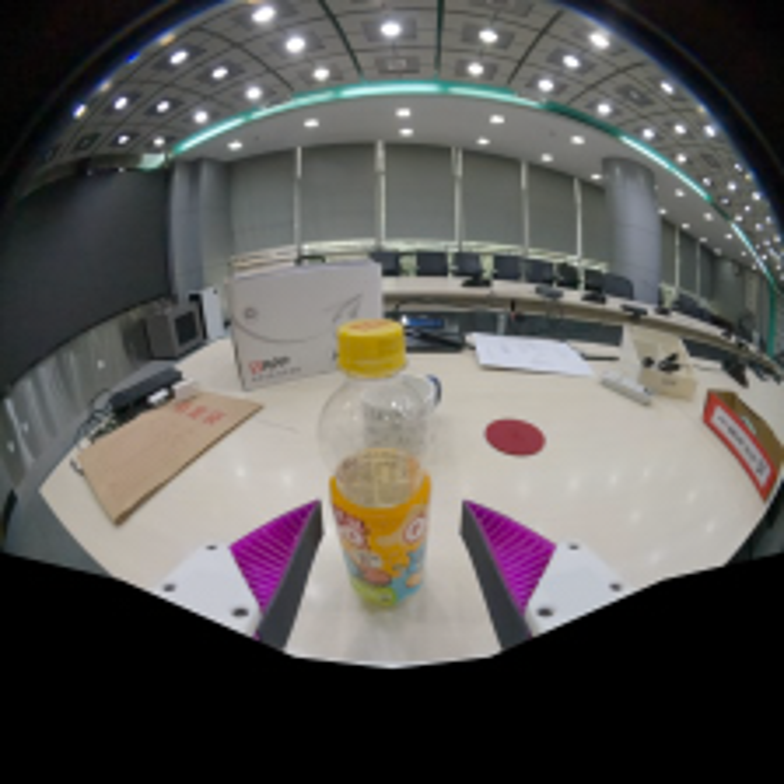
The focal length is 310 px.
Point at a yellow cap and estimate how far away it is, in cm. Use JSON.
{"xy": [372, 351], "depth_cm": 12.5}
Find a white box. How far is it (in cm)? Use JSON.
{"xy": [299, 320], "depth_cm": 56.0}
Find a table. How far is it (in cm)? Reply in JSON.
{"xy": [596, 498], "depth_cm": 28.3}
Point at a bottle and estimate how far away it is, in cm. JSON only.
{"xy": [379, 467], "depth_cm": 13.5}
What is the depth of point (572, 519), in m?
0.264
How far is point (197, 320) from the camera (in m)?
3.412
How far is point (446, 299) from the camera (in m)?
1.802
